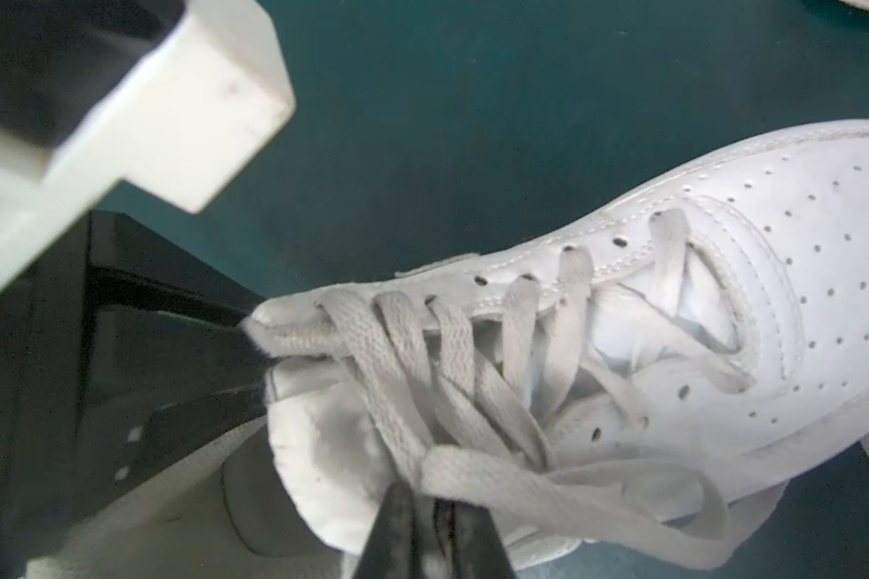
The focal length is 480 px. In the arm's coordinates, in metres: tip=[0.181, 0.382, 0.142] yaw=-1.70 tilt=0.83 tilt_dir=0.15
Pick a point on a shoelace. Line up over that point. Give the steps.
Shoelace: at (482, 456)
Where the gripper would land: (441, 518)
Error right in the picture: about 0.011 m
Error up in the picture: about 0.011 m
Picture right, in the arm's axes = (cos(yaw), sin(yaw)) = (cos(-1.70), sin(-1.70)) = (-0.129, -0.992)
Picture up, in the arm's axes = (-sin(yaw), cos(yaw)) = (0.992, -0.129)
Move = error right * picture right + error up * picture up = 0.011 * (-0.129, -0.992) + 0.011 * (0.992, -0.129) = (0.009, -0.012) m
Goal = tip + move = (0.181, 0.382) + (0.009, -0.012) = (0.190, 0.370) m
Length of the move = sqrt(0.009^2 + (-0.012)^2) = 0.015 m
Already lined up (within 0.02 m)? 0.015 < 0.02, so yes
